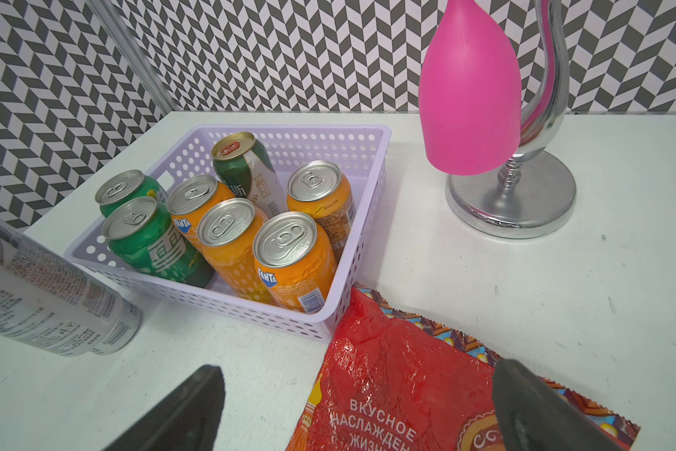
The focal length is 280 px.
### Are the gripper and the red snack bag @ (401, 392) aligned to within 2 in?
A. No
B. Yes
A

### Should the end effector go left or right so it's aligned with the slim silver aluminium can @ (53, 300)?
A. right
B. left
B

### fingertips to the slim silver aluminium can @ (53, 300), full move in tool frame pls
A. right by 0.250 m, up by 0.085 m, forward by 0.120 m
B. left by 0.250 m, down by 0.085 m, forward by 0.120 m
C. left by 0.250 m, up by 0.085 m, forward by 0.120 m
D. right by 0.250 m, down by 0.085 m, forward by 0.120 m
B

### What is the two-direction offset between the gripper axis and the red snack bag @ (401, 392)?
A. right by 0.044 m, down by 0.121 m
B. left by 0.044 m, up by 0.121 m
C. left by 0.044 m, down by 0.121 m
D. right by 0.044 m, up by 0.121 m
A

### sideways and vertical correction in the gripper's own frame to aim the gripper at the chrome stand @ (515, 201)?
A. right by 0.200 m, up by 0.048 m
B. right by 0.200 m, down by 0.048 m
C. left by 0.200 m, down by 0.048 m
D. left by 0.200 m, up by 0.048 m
B

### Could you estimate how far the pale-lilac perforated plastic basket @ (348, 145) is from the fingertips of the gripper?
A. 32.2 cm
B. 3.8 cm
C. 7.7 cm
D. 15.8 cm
A

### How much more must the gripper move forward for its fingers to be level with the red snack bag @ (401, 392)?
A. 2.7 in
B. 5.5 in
A

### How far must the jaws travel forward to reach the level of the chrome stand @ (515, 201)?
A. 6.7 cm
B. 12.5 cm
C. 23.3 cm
C

